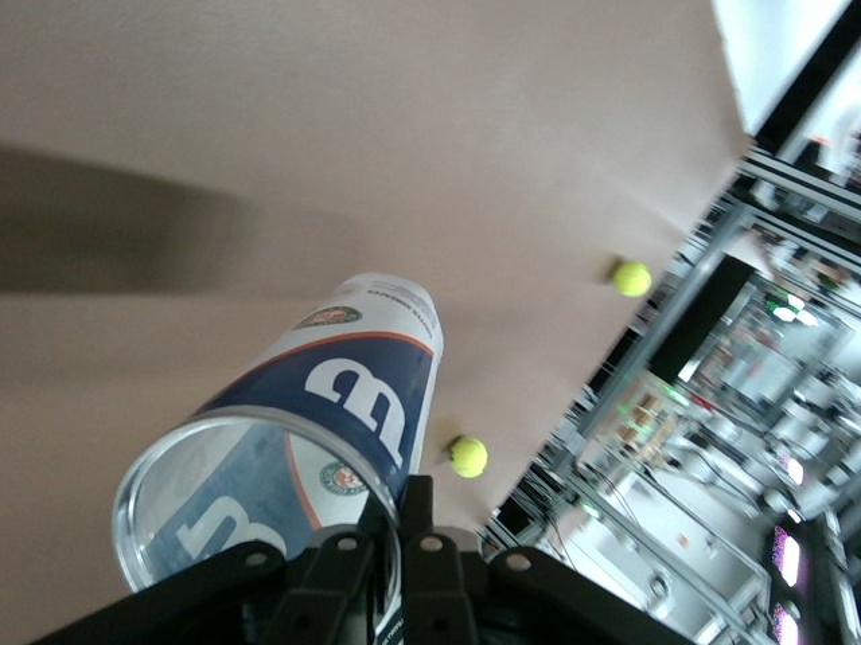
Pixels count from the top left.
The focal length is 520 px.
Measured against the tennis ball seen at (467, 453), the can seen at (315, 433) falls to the left in the image.
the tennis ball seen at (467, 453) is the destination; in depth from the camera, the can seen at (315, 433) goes farther
